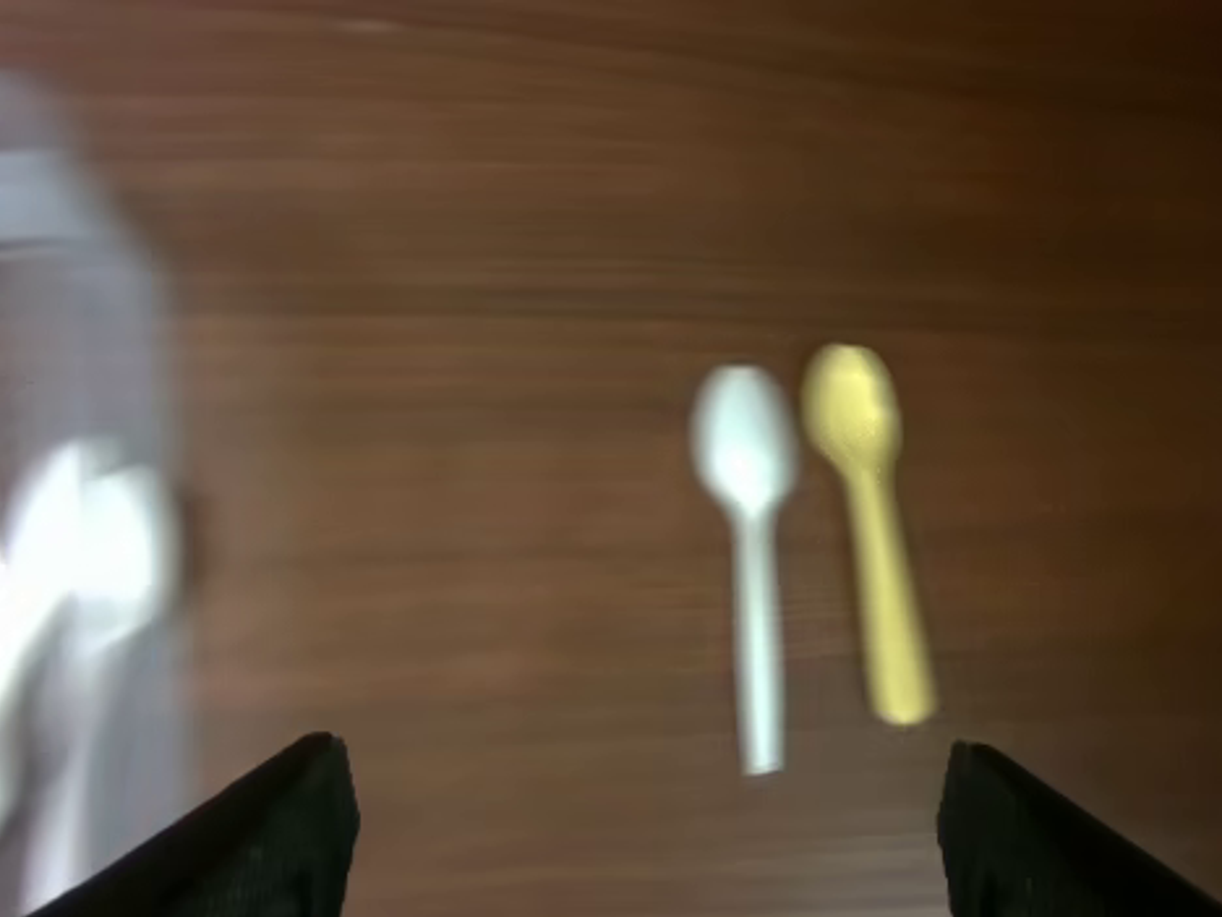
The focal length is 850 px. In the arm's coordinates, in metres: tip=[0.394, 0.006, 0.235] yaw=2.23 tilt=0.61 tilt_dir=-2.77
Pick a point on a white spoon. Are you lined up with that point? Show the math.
White spoon: pixel (742, 429)
Spot straight below the gripper: (525, 649)
Error right in the picture ≈ 0.088 m
Error up in the picture ≈ 0.090 m
Picture right, in the arm's axes = (cos(yaw), sin(yaw)) = (cos(2.23), sin(2.23)) = (-0.612, 0.790)
Picture up, in the arm's axes = (-sin(yaw), cos(yaw)) = (-0.790, -0.612)
Move = error right × picture right + error up × picture up = 0.088 × (-0.612, 0.790) + 0.090 × (-0.790, -0.612) = (-0.125, 0.014) m
Target = tip + move = (0.394, 0.006) + (-0.125, 0.014) = (0.269, 0.020) m
Distance to move = √((-0.125)² + 0.014²) = 0.126 m
Lined up (within 0.02 m)? 0.126 ≥ 0.02, so no
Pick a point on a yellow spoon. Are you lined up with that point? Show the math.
Yellow spoon: pixel (847, 395)
Spot straight below the gripper: (525, 649)
Error right in the picture ≈ 0.133 m
Error up in the picture ≈ 0.105 m
Picture right, in the arm's axes = (cos(yaw), sin(yaw)) = (cos(2.23), sin(2.23)) = (-0.612, 0.790)
Picture up, in the arm's axes = (-sin(yaw), cos(yaw)) = (-0.790, -0.612)
Move = error right × picture right + error up × picture up = 0.133 × (-0.612, 0.790) + 0.105 × (-0.790, -0.612) = (-0.164, 0.041) m
Target = tip + move = (0.394, 0.006) + (-0.164, 0.041) = (0.230, 0.047) m
Distance to move = √((-0.164)² + 0.041²) = 0.169 m
Lined up (within 0.02 m)? 0.169 ≥ 0.02, so no
